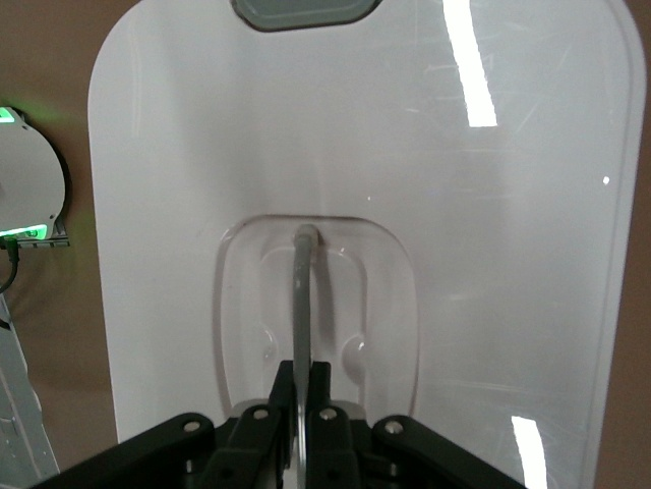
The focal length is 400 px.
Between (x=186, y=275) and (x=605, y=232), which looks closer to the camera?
(x=605, y=232)

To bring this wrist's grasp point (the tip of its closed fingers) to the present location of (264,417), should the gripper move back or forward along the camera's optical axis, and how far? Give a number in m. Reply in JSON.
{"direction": "back", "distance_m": 0.047}

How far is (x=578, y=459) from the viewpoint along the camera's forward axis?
0.162m

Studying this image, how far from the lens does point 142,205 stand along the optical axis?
179mm

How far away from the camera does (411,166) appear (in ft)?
0.498

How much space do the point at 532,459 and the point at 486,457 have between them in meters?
0.018

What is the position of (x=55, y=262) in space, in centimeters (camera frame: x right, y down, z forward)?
(-42.2, 2.1, 60.3)

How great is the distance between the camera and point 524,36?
0.137 m

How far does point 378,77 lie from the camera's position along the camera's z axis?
0.150 meters

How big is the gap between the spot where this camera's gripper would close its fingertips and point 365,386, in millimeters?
28

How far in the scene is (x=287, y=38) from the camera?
152 mm

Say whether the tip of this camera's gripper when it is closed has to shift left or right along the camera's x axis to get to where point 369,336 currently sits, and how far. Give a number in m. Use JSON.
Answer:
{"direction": "right", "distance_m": 0.028}

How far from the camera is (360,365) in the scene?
0.172 metres

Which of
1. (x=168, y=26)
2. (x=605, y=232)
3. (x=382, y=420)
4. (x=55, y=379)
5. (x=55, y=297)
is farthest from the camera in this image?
(x=55, y=379)

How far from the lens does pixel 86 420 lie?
68.7cm

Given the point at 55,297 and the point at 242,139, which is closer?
the point at 242,139

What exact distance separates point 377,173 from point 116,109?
0.120 metres

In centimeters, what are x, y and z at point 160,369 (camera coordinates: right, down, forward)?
(-8.2, 5.8, 19.0)

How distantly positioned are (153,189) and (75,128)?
0.444 metres

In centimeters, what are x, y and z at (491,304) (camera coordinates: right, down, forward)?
(6.4, 2.2, 15.5)

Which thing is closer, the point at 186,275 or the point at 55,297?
the point at 186,275

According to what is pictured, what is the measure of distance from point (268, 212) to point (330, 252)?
3.2cm

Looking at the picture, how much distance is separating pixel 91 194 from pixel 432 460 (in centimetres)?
58.4

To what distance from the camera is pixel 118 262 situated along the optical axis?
0.611 feet

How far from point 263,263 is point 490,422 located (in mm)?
119

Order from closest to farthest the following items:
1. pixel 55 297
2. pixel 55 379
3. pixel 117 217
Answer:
pixel 117 217 < pixel 55 297 < pixel 55 379

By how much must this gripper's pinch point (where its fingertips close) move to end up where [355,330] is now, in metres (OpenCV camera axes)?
(0.022, -0.027, 0.006)
